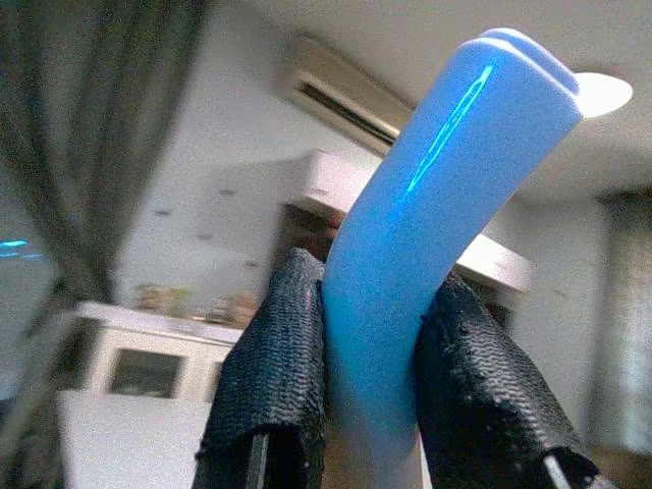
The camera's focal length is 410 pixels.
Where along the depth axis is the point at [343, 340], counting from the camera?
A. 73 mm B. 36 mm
A. 73 mm
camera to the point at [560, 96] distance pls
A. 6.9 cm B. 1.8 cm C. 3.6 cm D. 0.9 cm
A. 6.9 cm
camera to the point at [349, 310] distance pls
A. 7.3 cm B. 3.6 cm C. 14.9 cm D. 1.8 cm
A. 7.3 cm
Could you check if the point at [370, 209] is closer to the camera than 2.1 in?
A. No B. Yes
A. No
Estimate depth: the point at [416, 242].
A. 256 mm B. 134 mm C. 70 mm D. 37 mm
C. 70 mm
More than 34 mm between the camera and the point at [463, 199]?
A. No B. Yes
B. Yes
